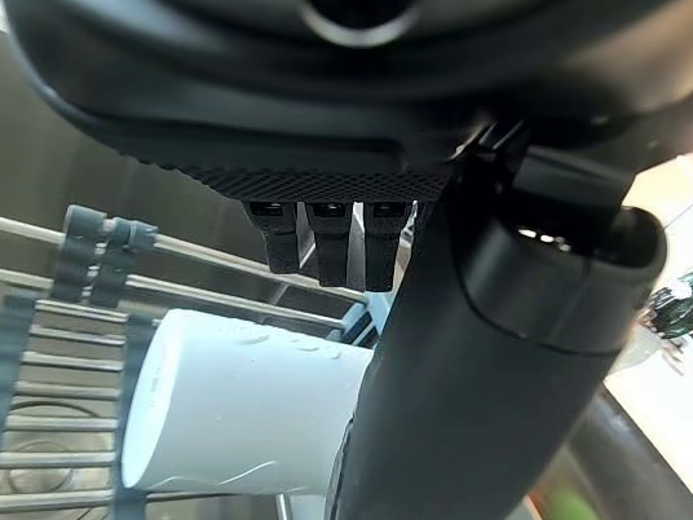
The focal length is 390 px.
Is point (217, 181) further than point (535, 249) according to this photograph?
Yes

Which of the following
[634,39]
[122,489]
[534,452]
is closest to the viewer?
[634,39]

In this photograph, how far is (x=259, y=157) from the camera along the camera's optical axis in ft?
0.220

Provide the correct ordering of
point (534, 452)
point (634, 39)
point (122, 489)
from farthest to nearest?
point (122, 489)
point (534, 452)
point (634, 39)

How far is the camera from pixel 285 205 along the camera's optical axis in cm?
12.1

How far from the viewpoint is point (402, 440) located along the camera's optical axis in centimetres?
7.1

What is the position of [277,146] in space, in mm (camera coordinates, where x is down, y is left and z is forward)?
(-18, 11, 64)

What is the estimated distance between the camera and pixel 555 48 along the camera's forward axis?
0.046m

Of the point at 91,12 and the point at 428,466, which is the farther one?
the point at 428,466

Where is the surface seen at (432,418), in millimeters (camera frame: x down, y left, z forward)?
(27, -15, 66)

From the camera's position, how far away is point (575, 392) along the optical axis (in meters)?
0.060

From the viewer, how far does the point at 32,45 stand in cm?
5.2

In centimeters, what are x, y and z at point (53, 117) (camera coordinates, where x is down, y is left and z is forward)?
(-9.0, 18.4, 25.6)

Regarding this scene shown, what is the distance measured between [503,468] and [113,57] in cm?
8.7

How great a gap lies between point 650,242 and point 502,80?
34 millimetres

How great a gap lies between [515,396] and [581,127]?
4.2 cm

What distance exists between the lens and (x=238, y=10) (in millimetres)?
48

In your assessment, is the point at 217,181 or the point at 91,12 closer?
the point at 91,12

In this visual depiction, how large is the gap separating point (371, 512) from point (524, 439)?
3.9 cm

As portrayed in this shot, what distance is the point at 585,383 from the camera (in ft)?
0.194

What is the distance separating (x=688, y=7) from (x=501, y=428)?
0.204ft

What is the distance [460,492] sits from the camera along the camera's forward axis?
0.237 ft

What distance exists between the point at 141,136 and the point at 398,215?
8.6 cm
